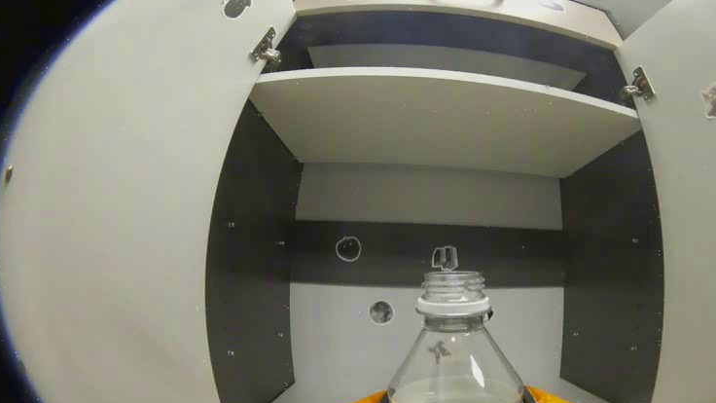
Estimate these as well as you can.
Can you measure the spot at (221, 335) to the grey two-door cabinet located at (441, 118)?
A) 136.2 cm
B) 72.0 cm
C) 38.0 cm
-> C) 38.0 cm
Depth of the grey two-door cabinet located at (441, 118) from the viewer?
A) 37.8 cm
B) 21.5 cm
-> A) 37.8 cm
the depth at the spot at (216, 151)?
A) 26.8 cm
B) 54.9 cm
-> A) 26.8 cm
